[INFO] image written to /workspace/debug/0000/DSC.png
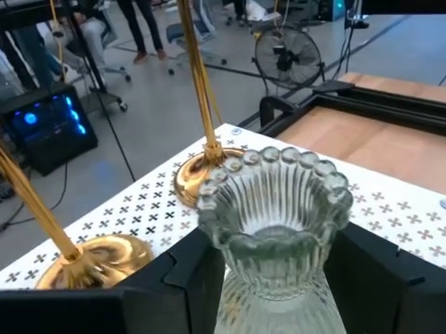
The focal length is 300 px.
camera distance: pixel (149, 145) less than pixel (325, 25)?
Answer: Yes
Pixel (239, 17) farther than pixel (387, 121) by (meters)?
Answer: 4.01 metres
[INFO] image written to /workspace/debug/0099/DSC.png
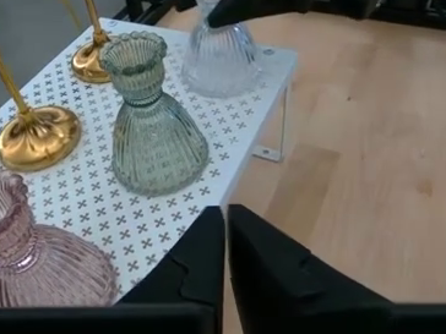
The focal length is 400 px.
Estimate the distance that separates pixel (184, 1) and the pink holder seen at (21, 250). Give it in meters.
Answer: 0.21 metres
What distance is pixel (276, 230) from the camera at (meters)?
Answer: 0.09 metres
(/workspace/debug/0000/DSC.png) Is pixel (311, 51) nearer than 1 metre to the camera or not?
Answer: No
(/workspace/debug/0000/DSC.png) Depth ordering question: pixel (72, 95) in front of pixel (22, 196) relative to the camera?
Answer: No
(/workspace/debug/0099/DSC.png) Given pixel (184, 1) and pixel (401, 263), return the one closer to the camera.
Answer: Pixel (184, 1)
